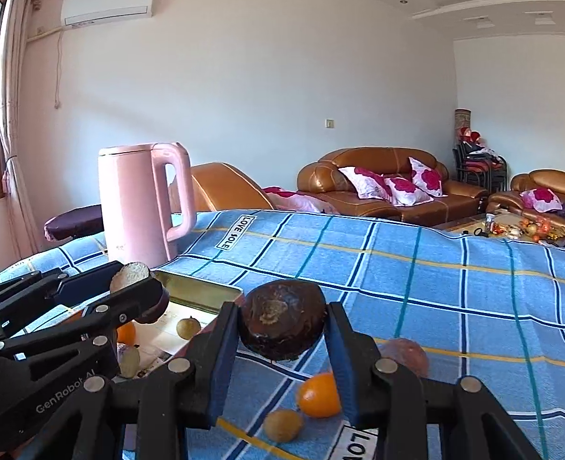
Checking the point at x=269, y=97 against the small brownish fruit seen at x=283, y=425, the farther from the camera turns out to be the point at x=269, y=97.
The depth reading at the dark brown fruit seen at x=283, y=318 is 4.1in.
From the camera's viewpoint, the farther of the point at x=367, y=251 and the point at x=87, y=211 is the point at x=87, y=211.
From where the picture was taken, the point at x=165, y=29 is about 73.7in away.
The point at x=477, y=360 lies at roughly 8.6in from the camera.
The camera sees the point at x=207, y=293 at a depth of 13.0in.
